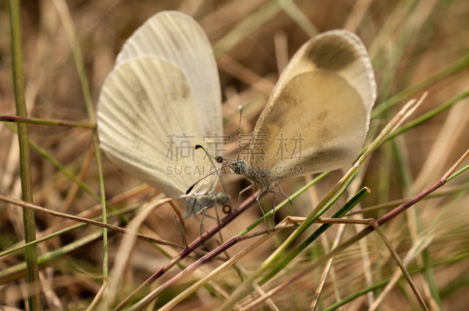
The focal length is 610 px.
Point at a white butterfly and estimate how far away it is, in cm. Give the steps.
Pixel: (165, 109)
Edge pixels: (156, 14), (186, 216)
Apparent span = sqrt((186 - 156)^2 + (216 - 14)^2) = 204 px
Real span ≈ 2.5 cm
Depth = focal length * real span / apparent span = 610 * 2.5 / 204 = 7.5 cm
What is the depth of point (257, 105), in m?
0.098
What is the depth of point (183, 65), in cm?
7.8
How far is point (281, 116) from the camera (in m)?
0.068
